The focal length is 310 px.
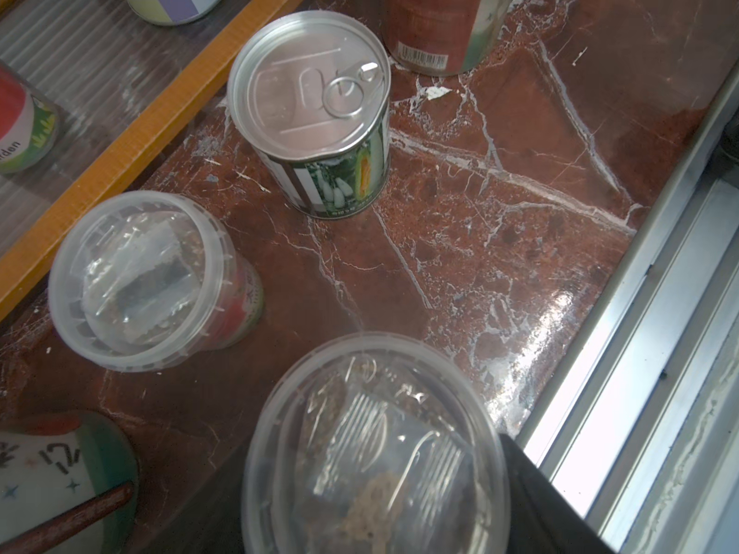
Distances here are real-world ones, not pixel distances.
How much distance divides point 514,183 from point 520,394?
0.382 feet

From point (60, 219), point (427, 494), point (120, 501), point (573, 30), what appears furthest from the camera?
point (573, 30)

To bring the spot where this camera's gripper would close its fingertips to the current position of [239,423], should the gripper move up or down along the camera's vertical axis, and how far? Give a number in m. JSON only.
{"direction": "down", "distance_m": 0.025}

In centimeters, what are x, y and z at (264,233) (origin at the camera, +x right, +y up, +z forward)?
(-6.5, 2.5, 19.4)

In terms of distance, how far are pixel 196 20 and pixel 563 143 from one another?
0.839 feet

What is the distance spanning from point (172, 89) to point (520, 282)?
0.236 meters

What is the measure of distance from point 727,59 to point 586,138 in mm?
111

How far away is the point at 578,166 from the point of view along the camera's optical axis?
190mm

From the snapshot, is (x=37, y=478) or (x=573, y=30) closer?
(x=37, y=478)

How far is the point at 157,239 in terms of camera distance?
0.132 m

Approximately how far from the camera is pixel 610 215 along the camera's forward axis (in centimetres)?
18.3

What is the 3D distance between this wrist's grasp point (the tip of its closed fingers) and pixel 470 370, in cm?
9.2

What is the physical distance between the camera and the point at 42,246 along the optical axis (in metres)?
0.176

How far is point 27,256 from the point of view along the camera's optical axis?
0.175m

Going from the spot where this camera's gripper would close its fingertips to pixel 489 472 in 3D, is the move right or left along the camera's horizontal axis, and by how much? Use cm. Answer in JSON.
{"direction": "right", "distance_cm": 3.0}

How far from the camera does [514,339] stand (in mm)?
172

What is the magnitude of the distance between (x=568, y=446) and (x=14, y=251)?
0.315 m

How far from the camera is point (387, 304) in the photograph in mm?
180

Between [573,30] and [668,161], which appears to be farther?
[573,30]

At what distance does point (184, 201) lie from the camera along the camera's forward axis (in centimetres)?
13.0

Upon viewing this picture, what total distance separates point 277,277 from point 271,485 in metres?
0.122

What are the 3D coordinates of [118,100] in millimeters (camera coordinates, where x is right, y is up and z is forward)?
(-176, 116, 221)

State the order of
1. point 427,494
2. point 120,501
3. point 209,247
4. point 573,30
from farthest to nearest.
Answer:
point 573,30, point 120,501, point 209,247, point 427,494

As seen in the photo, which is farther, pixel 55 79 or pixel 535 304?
pixel 55 79

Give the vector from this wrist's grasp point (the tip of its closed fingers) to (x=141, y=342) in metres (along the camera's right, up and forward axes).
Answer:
(-0.090, 0.026, 0.027)

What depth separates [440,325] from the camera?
17.6 centimetres

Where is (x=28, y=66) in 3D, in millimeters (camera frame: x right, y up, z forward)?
(-249, 145, 232)
